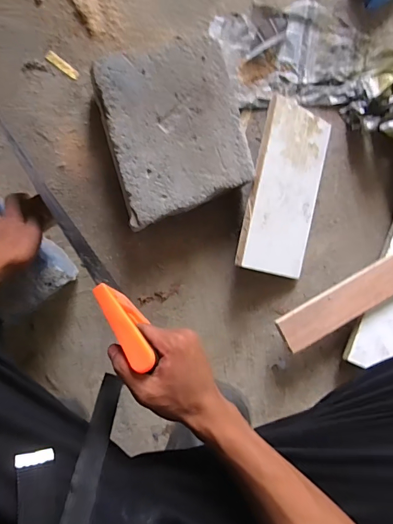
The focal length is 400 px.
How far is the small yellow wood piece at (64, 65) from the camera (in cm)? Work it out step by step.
Edge pixels: (46, 53), (78, 78)
Actual span ≈ 6.4 cm
Span in the image = sqrt((78 - 46)^2 + (78 - 53)^2) = 41 px
Depth = focal length * actual span / span in the image = 400 * 6.4 / 41 = 62.4 cm
